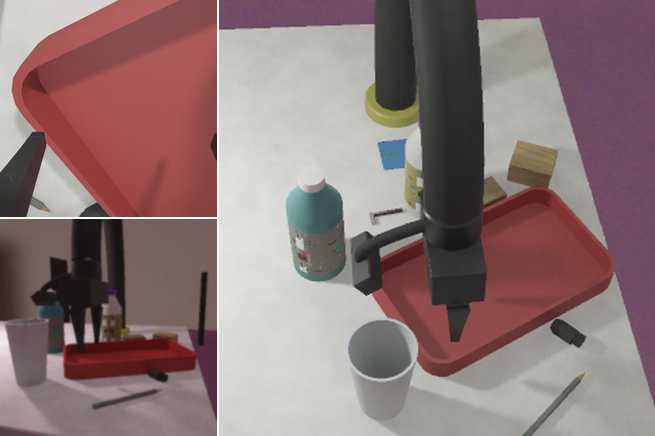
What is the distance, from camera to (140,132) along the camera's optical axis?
181mm

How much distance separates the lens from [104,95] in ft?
0.533

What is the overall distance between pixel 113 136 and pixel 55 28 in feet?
0.294

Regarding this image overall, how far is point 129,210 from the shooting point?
0.232m

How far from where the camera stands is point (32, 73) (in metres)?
0.145

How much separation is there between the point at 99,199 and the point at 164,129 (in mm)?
75

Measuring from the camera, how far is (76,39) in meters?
0.111

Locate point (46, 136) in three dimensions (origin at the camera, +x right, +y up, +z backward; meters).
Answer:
(-0.039, -0.018, -0.150)

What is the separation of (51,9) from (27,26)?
1.9cm

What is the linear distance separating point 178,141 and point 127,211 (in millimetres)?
92

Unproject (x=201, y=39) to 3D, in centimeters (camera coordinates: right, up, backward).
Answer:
(5.3, 3.9, -13.5)

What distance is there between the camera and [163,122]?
17.3 cm

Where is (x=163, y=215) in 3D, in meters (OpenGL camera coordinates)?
(0.057, -0.111, -0.246)

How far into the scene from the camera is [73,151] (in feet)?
0.561

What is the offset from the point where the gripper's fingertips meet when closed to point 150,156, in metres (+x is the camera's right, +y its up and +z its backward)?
(0.024, -0.023, -0.070)

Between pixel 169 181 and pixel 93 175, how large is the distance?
7.2 centimetres

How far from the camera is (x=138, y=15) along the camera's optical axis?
0.338 ft

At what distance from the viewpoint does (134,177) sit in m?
0.213

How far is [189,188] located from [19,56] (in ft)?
0.593
